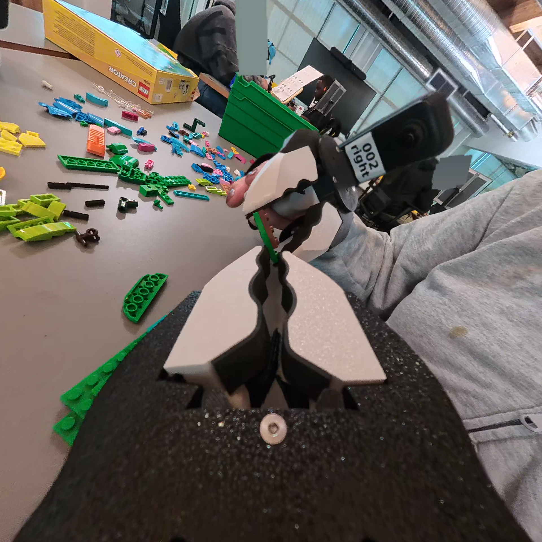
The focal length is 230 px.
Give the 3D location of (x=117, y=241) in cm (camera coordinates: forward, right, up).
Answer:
(19.1, -12.9, 2.5)

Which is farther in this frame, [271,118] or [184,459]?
[271,118]

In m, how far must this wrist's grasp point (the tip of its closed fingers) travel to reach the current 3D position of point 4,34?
0.553

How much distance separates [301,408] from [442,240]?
26.8 cm

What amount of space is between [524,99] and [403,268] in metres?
5.700

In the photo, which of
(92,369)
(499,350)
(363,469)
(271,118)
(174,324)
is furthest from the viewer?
(271,118)

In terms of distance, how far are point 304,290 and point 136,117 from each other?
0.439 m

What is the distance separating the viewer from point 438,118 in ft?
0.533

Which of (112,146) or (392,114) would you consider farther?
(112,146)

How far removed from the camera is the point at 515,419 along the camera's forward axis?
15.4 centimetres

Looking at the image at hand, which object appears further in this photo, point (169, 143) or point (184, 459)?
point (169, 143)

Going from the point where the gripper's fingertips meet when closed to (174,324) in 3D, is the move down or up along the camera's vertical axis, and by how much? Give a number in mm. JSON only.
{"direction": "down", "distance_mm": 28}

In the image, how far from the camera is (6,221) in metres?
0.148

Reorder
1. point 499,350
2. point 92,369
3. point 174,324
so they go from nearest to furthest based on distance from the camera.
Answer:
point 174,324
point 92,369
point 499,350

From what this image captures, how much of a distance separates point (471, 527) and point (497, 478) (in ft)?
0.607

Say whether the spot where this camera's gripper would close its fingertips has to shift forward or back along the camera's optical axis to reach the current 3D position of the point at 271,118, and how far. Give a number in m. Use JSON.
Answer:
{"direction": "forward", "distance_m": 0.393}

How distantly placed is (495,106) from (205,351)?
20.736 ft

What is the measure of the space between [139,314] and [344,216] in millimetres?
187

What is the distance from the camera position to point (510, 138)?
4.555 metres

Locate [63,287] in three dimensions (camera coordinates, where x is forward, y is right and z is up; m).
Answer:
(0.145, -0.132, -0.011)

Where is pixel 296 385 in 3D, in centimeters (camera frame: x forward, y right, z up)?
(7.5, 0.8, -3.7)

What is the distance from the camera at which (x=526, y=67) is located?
3397mm

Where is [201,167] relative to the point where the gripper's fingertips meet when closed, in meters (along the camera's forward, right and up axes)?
(0.227, -0.113, 0.158)

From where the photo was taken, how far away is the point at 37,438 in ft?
0.322

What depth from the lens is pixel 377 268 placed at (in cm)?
34.6

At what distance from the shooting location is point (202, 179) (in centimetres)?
33.7

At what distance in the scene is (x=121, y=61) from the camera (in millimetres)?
419
